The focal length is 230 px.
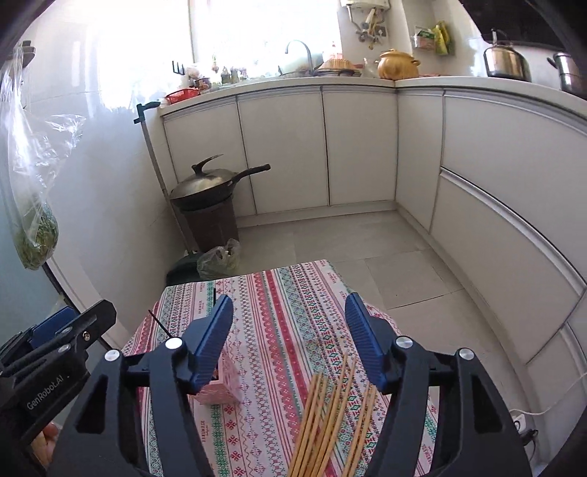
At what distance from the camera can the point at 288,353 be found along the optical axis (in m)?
0.373

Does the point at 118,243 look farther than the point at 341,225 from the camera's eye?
No

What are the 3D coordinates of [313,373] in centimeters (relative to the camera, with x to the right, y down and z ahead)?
(4.0, 22.2, 33.4)

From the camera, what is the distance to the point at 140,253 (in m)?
0.742

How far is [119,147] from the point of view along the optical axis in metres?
0.608

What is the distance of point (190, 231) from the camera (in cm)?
107.4

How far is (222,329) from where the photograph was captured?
9.5 cm

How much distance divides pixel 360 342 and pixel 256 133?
3.610 ft

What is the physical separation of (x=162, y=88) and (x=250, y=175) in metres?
0.740

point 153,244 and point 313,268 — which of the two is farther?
point 153,244

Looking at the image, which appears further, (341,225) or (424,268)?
(341,225)

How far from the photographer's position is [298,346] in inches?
14.89

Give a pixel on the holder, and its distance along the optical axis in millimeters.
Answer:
[221, 389], 257 millimeters

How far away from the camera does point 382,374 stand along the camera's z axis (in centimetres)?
6.4

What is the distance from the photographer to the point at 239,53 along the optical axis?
46.83 inches

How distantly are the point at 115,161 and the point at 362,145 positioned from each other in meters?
1.130

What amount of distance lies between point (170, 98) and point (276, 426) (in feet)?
4.582

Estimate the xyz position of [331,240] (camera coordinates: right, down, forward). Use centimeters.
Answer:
(21.3, -0.9, 113.2)
